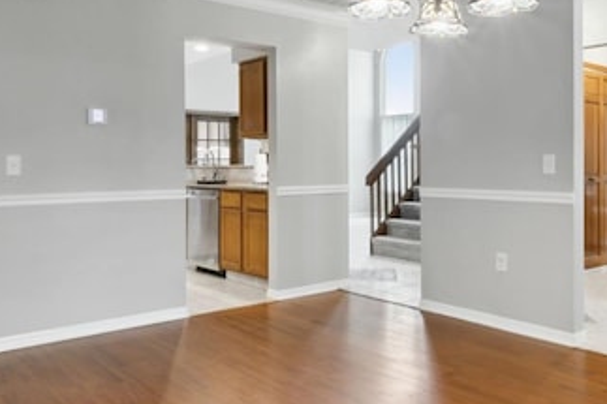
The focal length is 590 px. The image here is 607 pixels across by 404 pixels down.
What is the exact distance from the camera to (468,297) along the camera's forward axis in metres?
4.32

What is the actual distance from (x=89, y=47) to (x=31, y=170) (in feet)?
2.92

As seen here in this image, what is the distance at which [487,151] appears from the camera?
4152 millimetres

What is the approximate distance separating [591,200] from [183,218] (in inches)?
166

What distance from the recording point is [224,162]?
35.4 ft

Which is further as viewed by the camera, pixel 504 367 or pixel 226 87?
pixel 226 87

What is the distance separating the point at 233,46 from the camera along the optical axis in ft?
16.2

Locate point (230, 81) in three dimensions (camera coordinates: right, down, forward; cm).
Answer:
(-133, -221, 1064)

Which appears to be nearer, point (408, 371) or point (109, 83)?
point (408, 371)

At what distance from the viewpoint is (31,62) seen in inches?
144

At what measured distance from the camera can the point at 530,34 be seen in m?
3.87

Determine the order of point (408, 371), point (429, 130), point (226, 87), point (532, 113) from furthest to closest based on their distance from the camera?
1. point (226, 87)
2. point (429, 130)
3. point (532, 113)
4. point (408, 371)

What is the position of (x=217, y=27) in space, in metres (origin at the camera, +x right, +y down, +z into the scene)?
(-0.67, -1.36, 4.51)

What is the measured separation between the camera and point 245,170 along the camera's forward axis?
7.87 meters

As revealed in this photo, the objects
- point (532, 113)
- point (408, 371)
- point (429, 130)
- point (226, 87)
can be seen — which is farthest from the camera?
point (226, 87)

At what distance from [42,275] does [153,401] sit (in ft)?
4.49

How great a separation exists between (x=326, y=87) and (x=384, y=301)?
6.42 ft

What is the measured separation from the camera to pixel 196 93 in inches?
397

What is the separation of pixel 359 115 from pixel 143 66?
8.54m

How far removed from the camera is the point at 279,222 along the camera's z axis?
5.00m

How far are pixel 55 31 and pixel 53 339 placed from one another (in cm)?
197

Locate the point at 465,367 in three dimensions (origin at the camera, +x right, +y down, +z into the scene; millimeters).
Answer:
(919, 934, 3342)
